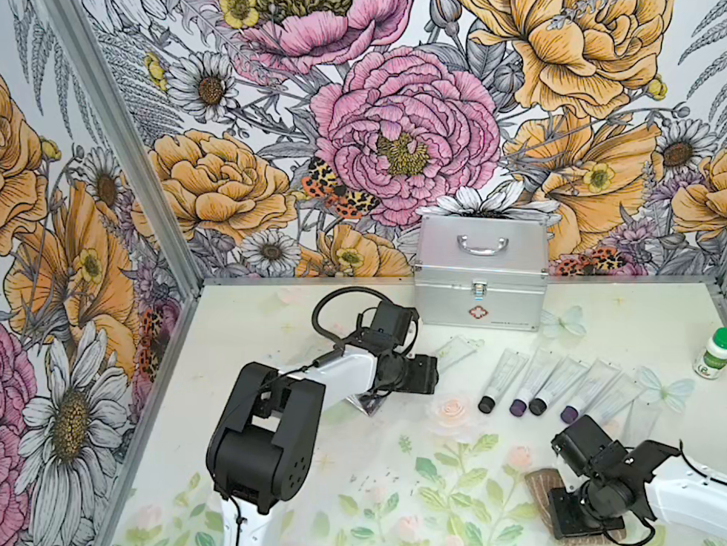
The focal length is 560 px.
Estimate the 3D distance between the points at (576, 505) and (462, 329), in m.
0.473
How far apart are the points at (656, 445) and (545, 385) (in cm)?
39.7
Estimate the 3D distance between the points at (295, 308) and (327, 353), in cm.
54.7
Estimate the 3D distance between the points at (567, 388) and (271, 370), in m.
0.613
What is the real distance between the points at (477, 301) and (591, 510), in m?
0.476
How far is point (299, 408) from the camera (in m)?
0.581
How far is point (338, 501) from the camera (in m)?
0.920
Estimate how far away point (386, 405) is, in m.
1.034
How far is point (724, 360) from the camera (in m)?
1.027
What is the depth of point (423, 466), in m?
0.959
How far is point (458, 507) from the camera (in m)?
0.914
